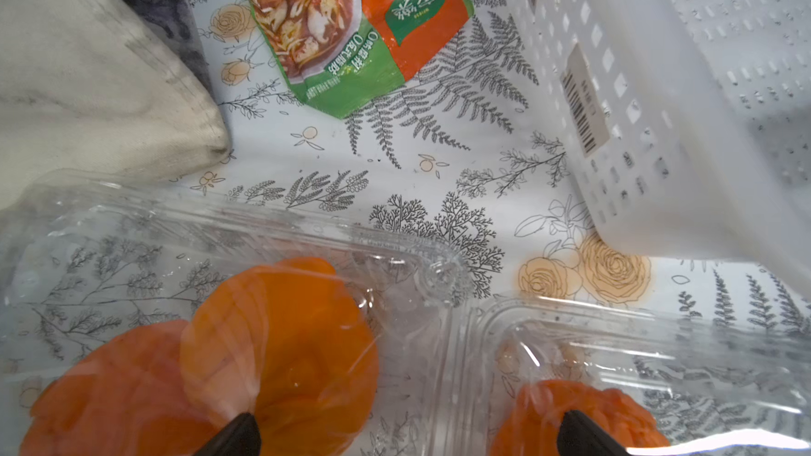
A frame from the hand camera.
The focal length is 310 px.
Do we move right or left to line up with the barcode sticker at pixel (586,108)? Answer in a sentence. To grasp the barcode sticker at pixel (586,108), the jaws have to slide right.
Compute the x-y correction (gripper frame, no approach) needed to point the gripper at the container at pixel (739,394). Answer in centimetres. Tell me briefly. You'd move 16.6 cm to the right and 4.2 cm down.
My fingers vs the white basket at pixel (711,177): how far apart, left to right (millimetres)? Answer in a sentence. The sideways correction needed to align the end effector with the white basket at pixel (711,177) is 69 mm to the right.
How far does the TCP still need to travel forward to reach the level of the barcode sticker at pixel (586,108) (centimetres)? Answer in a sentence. The forward distance from the fingertips along the tool axis to the barcode sticker at pixel (586,108) is 8.4 cm.
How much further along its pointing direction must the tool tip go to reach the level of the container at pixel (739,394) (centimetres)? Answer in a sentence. The approach-axis offset between the TCP and the container at pixel (739,394) is 4.5 cm.
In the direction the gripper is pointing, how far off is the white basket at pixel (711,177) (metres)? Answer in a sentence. In the pointing direction, the distance still to close between the jaws and the white basket at pixel (711,177) is 0.007 m.
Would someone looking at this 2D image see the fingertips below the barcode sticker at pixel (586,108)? Yes.
